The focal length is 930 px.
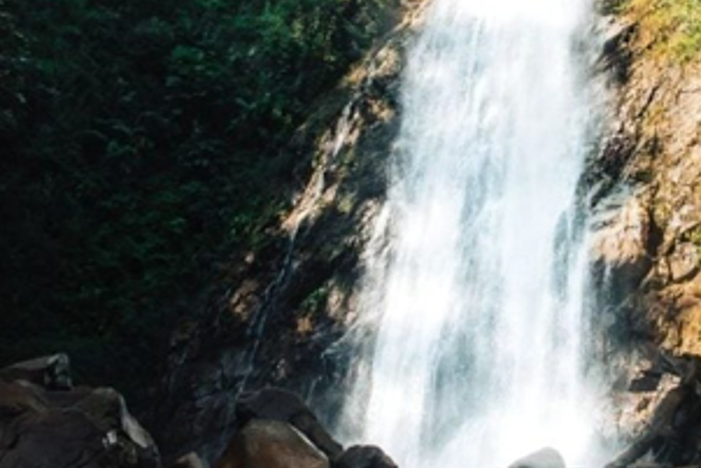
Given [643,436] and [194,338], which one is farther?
[194,338]

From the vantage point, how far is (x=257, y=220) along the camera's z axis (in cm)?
2192

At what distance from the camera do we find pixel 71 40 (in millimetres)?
24022

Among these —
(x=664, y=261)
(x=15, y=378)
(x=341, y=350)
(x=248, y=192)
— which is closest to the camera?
(x=15, y=378)

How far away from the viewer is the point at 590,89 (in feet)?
59.6

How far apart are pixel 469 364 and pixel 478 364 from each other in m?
0.19

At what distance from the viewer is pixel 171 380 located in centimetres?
2045

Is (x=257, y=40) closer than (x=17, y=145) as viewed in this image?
No

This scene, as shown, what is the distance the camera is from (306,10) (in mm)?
24747

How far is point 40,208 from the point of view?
69.7 ft

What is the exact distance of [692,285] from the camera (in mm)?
14551

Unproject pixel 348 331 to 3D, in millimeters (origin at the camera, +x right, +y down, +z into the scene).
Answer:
(-31, 1918, 18643)

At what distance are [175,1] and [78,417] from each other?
741 inches

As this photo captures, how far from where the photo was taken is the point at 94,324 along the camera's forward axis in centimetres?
2112

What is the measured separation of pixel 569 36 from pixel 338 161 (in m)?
5.81

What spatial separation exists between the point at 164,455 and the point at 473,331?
21.6 ft

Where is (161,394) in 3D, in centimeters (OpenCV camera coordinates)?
(-402, 340, 2038)

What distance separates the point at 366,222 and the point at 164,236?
5.56m

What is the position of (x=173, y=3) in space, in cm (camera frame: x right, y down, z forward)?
(-492, -645, 2574)

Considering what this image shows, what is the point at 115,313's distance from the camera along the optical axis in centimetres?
2137

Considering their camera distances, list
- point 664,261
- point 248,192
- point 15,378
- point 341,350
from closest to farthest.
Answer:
point 15,378
point 664,261
point 341,350
point 248,192

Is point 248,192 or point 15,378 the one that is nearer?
point 15,378

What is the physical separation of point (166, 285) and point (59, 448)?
43.8 ft
